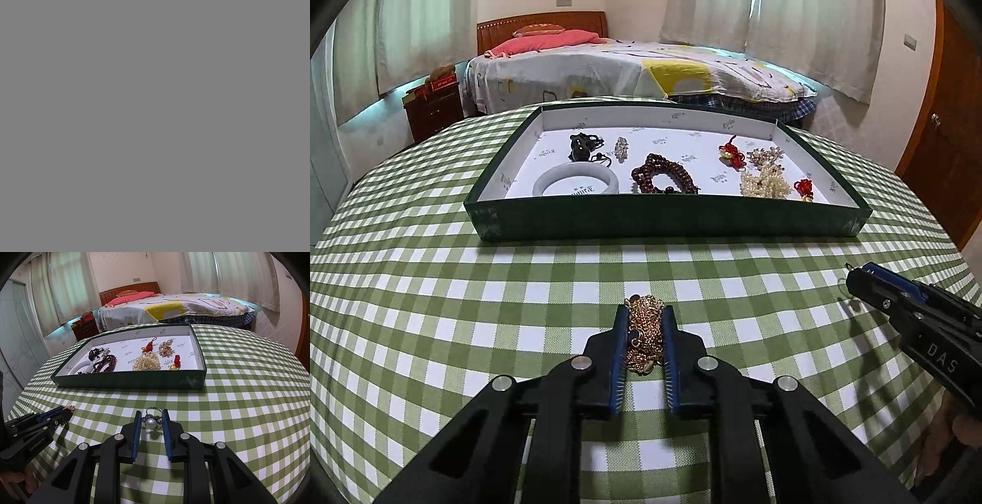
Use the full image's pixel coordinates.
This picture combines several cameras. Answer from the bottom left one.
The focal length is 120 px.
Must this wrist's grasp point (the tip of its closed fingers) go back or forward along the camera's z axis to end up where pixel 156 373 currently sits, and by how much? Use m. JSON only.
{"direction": "forward", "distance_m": 0.021}

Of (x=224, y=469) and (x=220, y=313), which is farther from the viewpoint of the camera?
(x=220, y=313)

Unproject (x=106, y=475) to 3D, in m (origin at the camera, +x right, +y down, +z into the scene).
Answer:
(-0.021, 0.043, 0.041)

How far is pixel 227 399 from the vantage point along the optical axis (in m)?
0.14

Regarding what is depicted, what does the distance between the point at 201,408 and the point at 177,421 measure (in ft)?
0.12

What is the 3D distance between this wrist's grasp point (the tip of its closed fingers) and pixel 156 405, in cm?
2.9

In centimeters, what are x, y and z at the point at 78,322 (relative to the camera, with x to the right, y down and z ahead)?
(-128.2, -110.7, 158.7)

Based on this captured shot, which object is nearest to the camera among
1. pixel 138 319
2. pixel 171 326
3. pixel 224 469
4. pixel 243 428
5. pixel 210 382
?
pixel 224 469

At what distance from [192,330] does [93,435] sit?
0.28m

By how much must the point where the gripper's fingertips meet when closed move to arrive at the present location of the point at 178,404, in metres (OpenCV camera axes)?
(0.035, -0.012, 0.020)

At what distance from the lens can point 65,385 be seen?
0.22 metres

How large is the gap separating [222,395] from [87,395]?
0.718ft

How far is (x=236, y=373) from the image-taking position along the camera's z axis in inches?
6.62

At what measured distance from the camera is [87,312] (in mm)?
1637

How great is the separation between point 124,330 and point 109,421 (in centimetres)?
27.7

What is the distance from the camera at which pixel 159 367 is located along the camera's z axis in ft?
0.68

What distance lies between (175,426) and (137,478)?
69mm

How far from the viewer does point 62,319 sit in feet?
4.91

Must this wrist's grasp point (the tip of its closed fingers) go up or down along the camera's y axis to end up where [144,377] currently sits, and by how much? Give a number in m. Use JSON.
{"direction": "up", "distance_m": 0.046}

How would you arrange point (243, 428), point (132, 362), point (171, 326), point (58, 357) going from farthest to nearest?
point (58, 357), point (171, 326), point (132, 362), point (243, 428)

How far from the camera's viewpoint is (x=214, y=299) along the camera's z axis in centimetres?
81.5

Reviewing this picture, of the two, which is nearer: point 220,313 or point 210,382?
point 210,382

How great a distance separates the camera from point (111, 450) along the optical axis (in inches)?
2.36

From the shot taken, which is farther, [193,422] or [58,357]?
[58,357]

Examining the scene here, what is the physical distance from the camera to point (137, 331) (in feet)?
1.04

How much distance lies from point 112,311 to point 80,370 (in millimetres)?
1016

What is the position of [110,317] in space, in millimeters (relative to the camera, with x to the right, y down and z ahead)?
(-414, -701, 1042)
